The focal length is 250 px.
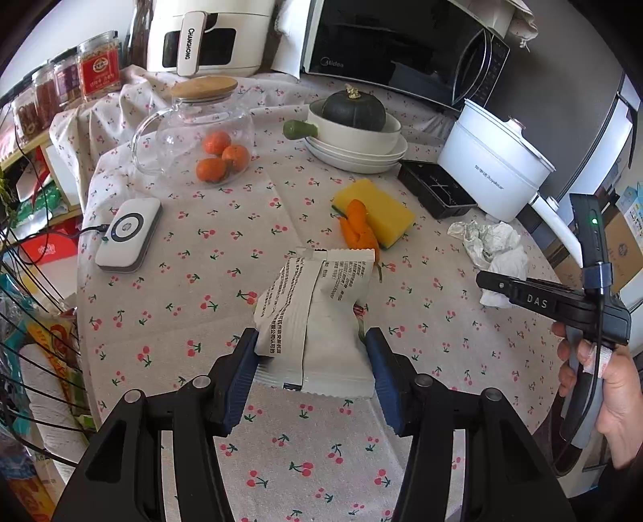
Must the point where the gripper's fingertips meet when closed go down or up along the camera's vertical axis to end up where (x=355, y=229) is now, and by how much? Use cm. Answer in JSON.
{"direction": "up", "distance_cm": 7.6}

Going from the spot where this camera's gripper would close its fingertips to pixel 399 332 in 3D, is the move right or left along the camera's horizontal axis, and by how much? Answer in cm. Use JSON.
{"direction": "right", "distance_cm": 8.1}

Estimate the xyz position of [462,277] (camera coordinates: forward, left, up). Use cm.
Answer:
(27.3, -18.8, -0.9)

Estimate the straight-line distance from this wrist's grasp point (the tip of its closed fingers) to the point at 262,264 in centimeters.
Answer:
12.0

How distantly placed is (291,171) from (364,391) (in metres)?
0.30

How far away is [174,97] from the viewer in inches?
7.56

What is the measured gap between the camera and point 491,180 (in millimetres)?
334

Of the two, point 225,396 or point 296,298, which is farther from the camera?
point 296,298

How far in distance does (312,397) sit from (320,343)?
3.99 inches

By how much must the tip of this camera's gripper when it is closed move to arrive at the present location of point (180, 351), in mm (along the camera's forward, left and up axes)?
(39, 108, -31)

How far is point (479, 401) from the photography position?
60 mm

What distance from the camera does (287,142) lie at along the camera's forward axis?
1.215 feet

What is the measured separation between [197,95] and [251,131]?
13.2cm

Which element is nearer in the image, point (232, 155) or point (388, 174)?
point (232, 155)

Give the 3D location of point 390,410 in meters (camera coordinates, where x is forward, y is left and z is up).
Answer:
(0.069, -0.025, -0.046)

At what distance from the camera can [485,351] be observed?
0.22m

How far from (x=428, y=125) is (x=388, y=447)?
0.63 metres

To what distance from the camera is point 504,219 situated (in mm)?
379

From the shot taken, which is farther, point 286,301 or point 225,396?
point 286,301

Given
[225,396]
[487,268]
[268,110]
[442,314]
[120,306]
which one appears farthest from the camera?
[268,110]

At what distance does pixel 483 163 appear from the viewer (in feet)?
1.08

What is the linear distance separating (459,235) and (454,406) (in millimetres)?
317

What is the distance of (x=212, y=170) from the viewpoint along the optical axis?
0.26 meters

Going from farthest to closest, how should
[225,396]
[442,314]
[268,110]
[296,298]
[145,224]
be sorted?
1. [268,110]
2. [442,314]
3. [145,224]
4. [296,298]
5. [225,396]

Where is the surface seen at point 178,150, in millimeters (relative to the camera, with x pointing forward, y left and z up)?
(248, 170, 151)

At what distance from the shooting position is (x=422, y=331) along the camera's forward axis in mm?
224

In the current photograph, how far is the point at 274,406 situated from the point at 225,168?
10.69 inches
